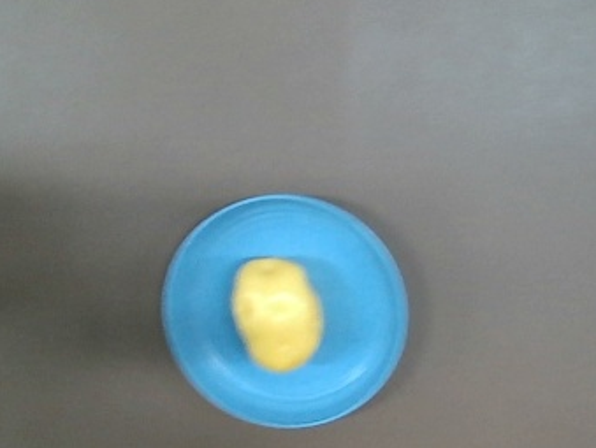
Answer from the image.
the spot at pixel (426, 93) range from camera ... 0.537 metres
line length the potato seen at (276, 315) to the spot at pixel (308, 164) ... 0.127 metres
camera range to the potato seen at (276, 315) ... 0.518 metres
the spot at pixel (422, 211) distance from lens ... 0.550 metres
